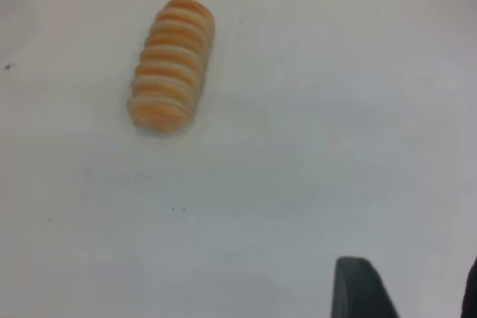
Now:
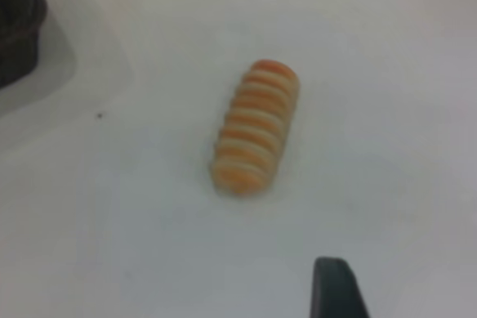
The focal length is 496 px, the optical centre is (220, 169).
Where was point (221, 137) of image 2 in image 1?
[138, 75]
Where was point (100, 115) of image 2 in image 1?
[8, 67]
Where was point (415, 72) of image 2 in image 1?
[326, 9]
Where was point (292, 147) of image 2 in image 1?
[213, 86]
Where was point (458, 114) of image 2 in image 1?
[369, 45]
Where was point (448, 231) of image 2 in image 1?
[366, 153]
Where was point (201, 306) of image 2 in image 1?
[129, 246]
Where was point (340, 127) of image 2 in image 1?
[258, 64]
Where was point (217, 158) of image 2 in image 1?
[136, 96]
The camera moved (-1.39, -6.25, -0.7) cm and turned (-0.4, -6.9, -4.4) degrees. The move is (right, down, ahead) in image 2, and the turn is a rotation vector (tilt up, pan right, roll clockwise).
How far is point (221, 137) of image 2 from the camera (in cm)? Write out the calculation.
Match in image 1: (138, 75)
Lens distortion: small
Without the rotation = (138, 75) rotated by (0.4, 6.9, 4.4) degrees = (206, 69)
Shift in y = 69 - 137 = -68 px
Pixels from centre = 69 - 169 = -100 px
Depth = (focal length × move down - pixels from centre × move ahead) / shift = (496 × (-6.25) - (-100) × (-0.7)) / (-68) = (-3100 - 70) / (-68) = -3170 / (-68) = 46.6 cm
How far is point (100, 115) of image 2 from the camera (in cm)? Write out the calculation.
Match in image 1: (8, 67)
Lens distortion: small
Without the rotation = (8, 67) rotated by (0.4, 6.9, 4.4) degrees = (83, 55)
Shift in y = 55 - 115 = -60 px
Pixels from centre = 55 - 169 = -114 px
Depth = (focal length × move down - pixels from centre × move ahead) / shift = (496 × (-6.25) - (-114) × (-0.7)) / (-60) = (-3100 - 79.8) / (-60) = -3179.8 / (-60) = 53.0 cm
